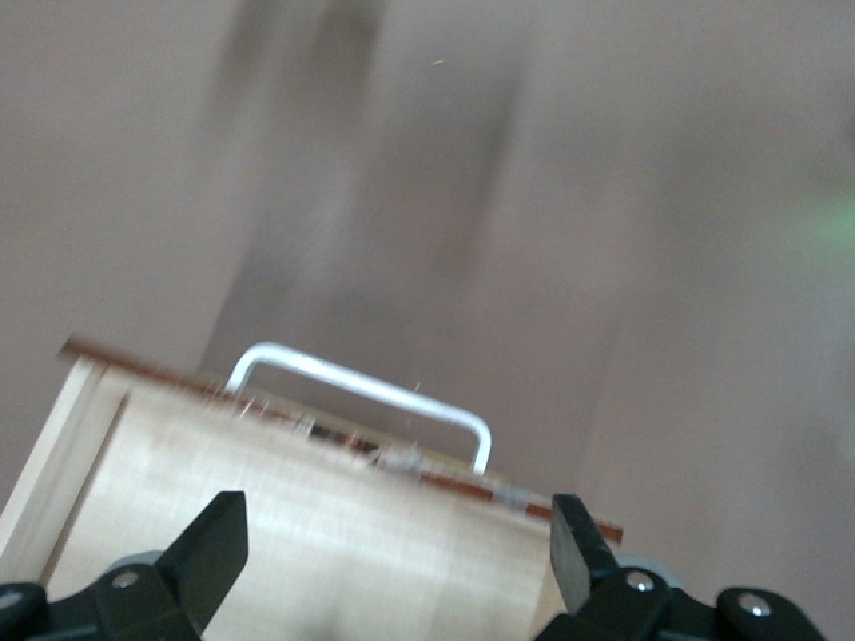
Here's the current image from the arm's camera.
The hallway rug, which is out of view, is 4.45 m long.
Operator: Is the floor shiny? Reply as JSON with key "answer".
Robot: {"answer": "yes"}
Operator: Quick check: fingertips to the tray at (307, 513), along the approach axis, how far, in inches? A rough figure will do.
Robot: Looks like 7 in.
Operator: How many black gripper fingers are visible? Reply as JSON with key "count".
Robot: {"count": 2}
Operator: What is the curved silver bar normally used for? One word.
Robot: Pulling
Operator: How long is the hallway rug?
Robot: 4.45 m long
